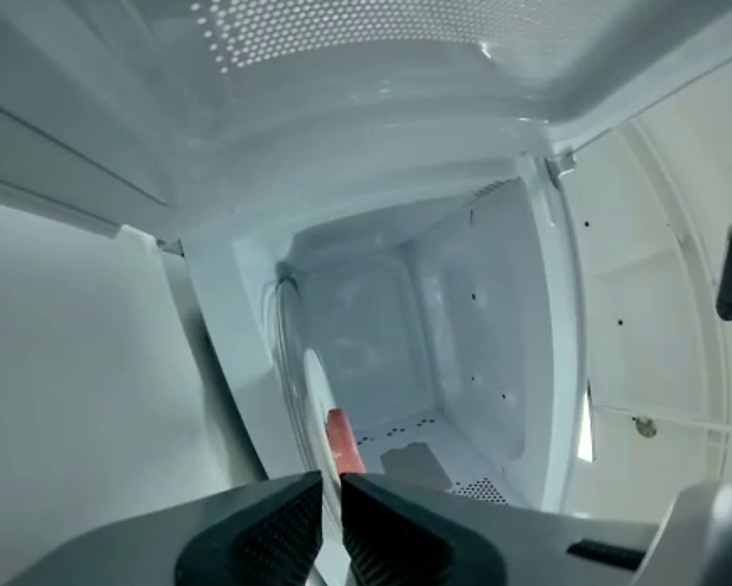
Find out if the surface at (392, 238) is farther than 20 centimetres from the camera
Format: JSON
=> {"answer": true}
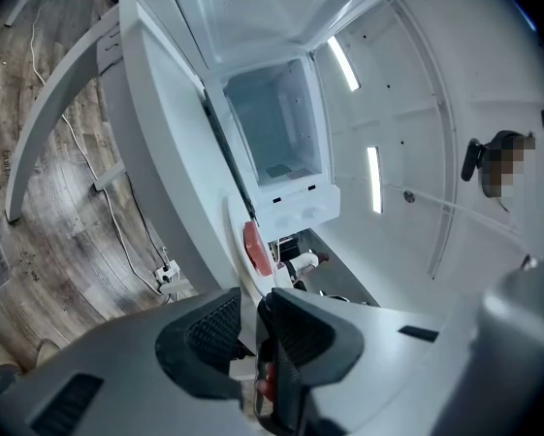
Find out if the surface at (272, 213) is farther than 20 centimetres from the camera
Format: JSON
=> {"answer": true}
